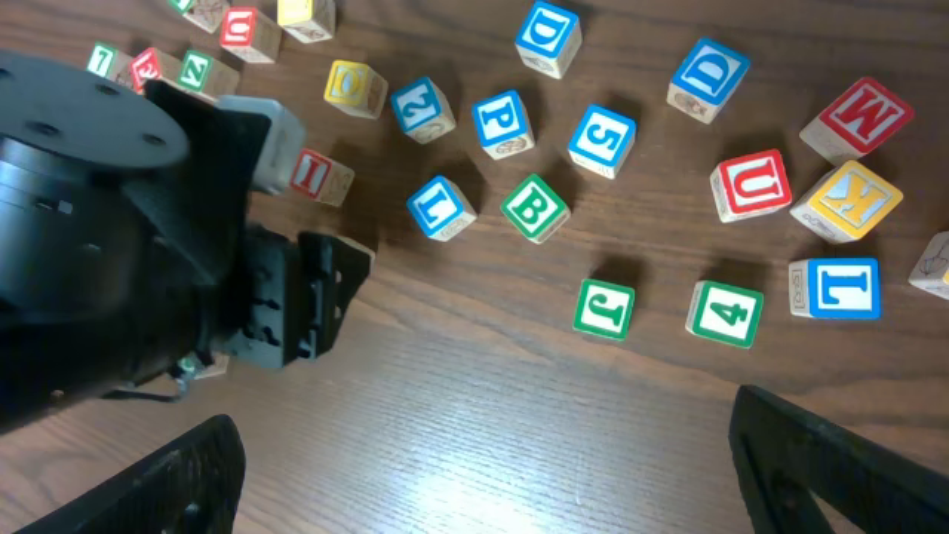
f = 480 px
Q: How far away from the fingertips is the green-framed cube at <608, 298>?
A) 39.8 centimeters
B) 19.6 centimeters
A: B
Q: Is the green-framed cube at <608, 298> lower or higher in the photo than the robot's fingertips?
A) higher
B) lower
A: A
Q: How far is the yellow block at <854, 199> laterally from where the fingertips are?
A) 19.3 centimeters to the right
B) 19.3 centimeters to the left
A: A
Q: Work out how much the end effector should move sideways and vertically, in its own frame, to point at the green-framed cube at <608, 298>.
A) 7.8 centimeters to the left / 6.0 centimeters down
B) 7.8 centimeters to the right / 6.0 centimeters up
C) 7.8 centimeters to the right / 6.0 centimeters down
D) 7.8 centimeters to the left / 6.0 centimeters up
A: C
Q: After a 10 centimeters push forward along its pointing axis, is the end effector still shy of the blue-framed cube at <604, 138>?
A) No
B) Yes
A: B
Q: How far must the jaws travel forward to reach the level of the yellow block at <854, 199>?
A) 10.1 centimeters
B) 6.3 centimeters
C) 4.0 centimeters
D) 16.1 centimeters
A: D
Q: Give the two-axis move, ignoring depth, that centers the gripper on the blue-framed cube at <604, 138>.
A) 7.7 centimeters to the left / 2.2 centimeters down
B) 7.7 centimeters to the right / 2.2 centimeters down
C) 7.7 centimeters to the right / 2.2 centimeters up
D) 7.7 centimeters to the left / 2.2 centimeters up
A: C
